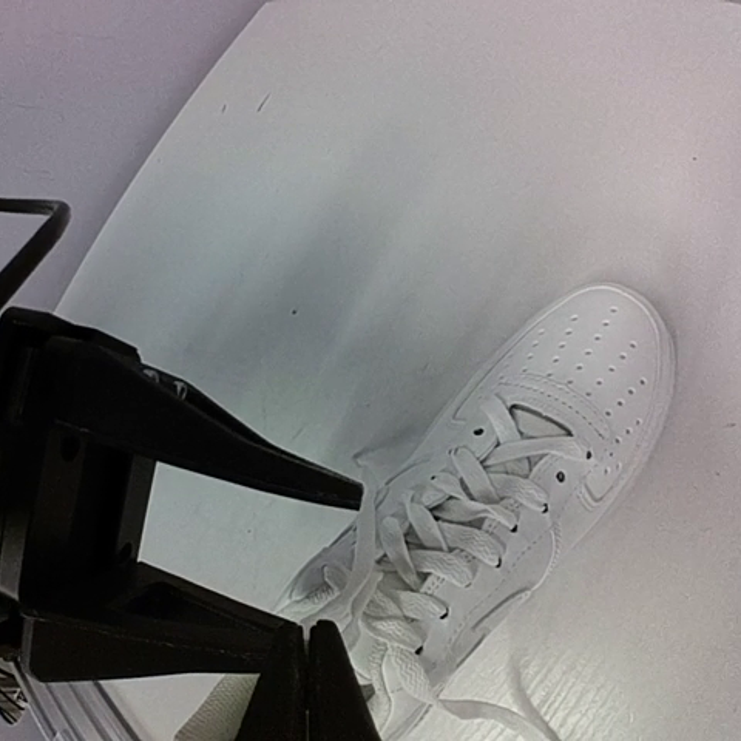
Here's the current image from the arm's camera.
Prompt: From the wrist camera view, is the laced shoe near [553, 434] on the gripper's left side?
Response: No

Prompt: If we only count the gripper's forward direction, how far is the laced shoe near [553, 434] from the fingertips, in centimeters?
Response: 9.2

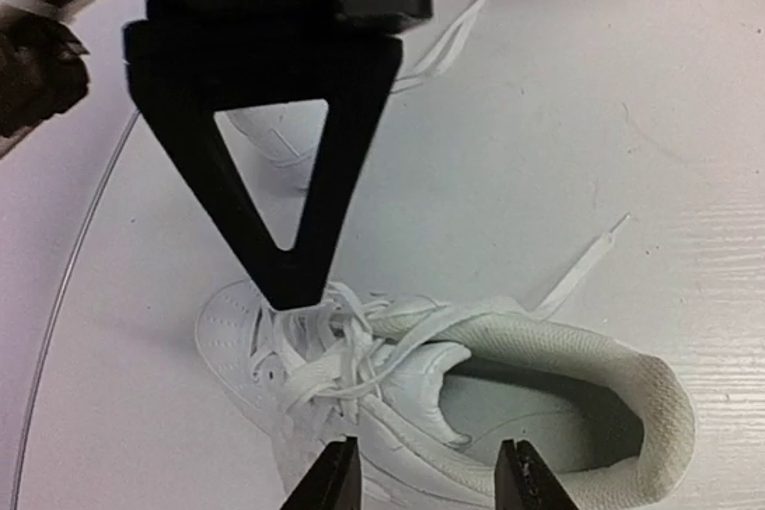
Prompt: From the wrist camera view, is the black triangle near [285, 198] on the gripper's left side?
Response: Yes

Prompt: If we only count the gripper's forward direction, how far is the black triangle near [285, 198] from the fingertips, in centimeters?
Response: 26.6

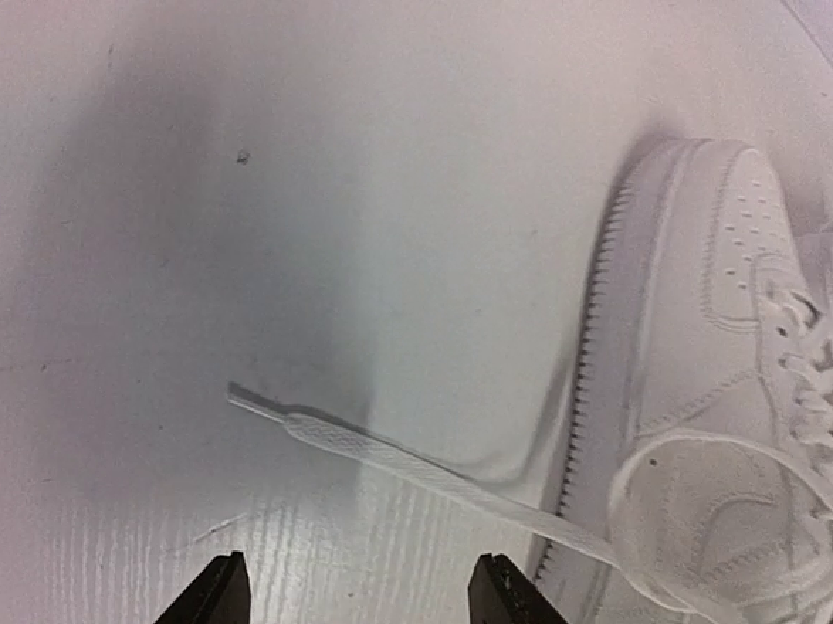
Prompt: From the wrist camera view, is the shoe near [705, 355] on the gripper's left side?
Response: No

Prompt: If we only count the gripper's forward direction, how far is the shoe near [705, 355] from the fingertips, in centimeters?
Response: 6.0

